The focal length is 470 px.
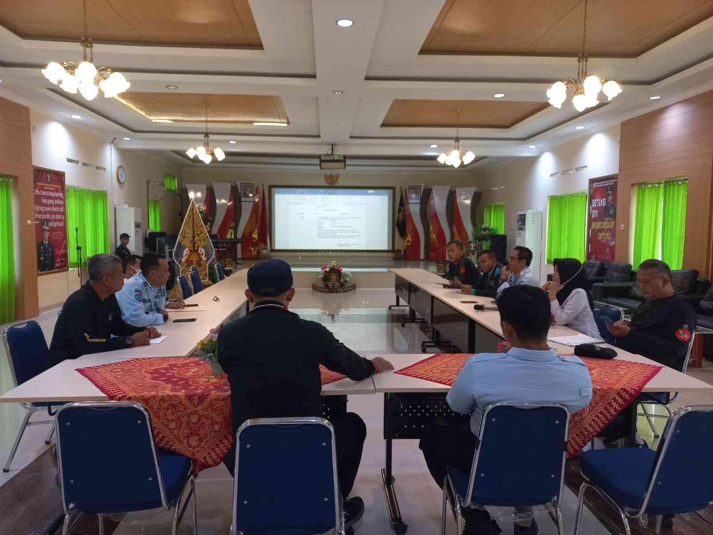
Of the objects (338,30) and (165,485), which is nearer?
(165,485)

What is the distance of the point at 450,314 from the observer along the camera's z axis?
4852 millimetres

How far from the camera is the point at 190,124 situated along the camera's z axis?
9.27 m

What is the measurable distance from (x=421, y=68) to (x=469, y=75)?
70 cm

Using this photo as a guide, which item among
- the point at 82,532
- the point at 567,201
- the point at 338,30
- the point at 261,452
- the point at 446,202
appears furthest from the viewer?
the point at 446,202

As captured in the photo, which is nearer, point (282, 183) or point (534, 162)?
point (534, 162)

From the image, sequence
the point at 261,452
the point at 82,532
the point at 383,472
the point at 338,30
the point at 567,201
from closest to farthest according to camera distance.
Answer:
the point at 261,452 → the point at 82,532 → the point at 383,472 → the point at 338,30 → the point at 567,201

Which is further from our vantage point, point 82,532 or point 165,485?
point 82,532

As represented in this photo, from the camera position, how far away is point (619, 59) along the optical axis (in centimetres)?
537

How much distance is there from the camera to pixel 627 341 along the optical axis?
2908mm

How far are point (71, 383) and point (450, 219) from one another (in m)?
13.9

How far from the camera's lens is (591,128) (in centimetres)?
839

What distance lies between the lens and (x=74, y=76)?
3.85 m

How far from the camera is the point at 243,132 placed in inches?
380

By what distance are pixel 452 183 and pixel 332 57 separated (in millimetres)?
11835

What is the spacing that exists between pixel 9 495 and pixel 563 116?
847 cm

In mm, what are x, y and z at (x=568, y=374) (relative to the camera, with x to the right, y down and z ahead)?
(745, 376, 1644)

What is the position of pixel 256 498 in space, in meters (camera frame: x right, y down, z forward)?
(-0.32, 0.74, 1.51)

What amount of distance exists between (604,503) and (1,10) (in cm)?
614

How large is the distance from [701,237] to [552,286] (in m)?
3.74

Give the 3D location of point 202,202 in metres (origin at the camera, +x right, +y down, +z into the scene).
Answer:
(-4.65, -1.97, 14.16)

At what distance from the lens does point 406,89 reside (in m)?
6.20

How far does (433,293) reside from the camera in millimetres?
5383
